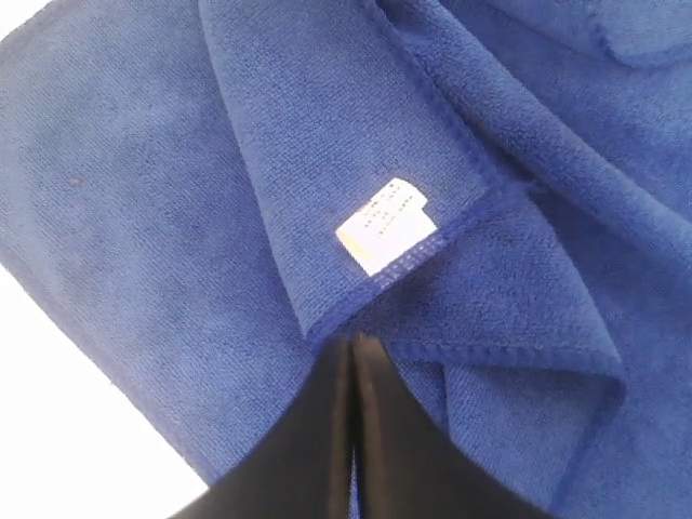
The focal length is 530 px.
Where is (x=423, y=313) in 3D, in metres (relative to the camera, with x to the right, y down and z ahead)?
(0.024, 0.024, 0.162)

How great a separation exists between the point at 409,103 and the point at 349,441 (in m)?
0.106

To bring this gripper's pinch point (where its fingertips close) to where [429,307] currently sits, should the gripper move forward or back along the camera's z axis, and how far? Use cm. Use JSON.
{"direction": "forward", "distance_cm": 4.2}

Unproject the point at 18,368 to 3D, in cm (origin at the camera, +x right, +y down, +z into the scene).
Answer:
(-10.6, 4.3, 17.5)

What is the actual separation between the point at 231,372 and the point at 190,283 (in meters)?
0.031

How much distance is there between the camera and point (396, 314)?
0.164 metres

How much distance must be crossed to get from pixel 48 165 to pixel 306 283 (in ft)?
0.313

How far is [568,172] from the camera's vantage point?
15.8 centimetres

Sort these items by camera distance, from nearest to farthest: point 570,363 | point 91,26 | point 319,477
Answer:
point 319,477 → point 570,363 → point 91,26

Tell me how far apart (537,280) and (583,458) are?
0.058 meters

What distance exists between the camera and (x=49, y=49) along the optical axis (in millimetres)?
181

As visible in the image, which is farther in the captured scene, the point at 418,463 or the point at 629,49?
the point at 629,49

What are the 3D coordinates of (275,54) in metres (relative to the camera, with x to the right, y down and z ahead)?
(-0.021, -0.055, 0.163)

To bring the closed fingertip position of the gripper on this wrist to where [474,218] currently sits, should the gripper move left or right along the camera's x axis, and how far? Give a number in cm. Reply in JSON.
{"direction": "right", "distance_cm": 3.7}

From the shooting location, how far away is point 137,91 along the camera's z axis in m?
0.180

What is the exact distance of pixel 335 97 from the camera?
0.163 m

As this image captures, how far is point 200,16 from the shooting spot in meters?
0.169

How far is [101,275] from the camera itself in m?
0.172

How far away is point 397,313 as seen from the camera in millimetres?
164

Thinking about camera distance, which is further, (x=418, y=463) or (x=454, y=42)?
(x=454, y=42)

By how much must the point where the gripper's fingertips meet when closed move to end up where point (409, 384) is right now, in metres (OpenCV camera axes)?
(0.019, 0.015, 0.047)

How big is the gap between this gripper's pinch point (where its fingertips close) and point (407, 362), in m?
0.051

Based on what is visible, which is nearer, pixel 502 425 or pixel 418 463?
pixel 418 463

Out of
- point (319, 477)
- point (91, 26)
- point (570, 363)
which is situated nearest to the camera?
point (319, 477)

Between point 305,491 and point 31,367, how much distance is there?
5.80 inches

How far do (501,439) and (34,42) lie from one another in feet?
0.648

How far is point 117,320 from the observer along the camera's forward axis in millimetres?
170
